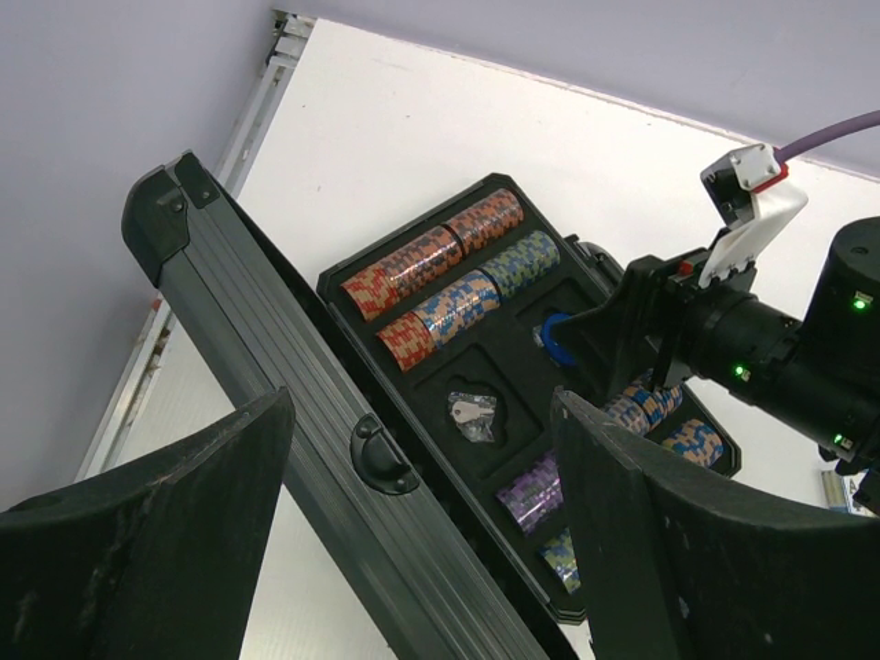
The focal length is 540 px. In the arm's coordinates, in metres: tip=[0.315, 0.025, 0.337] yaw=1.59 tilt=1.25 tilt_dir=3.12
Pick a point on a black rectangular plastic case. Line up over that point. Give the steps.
Black rectangular plastic case: at (392, 488)
Going straight down, the gripper lands at: (405, 443)
Offset right in the image ≈ -0.004 m
Offset up in the image ≈ -0.016 m
Image right, in the arm's axes = (cos(yaw), sin(yaw)) = (cos(1.59), sin(1.59)) = (-0.019, 1.000)
Image up, in the arm's axes = (-sin(yaw), cos(yaw)) = (-1.000, -0.019)
Move = offset right × image right + offset up × image up = -0.004 × (-0.019, 1.000) + (-0.016) × (-1.000, -0.019) = (0.016, -0.004) m
Target = tip + move = (0.315, 0.025) + (0.016, -0.004) = (0.331, 0.021) m
Length of the move = √(0.016² + (-0.004)²) = 0.016 m
Lined up before moving (within 0.02 m)? 0.016 < 0.02, so yes
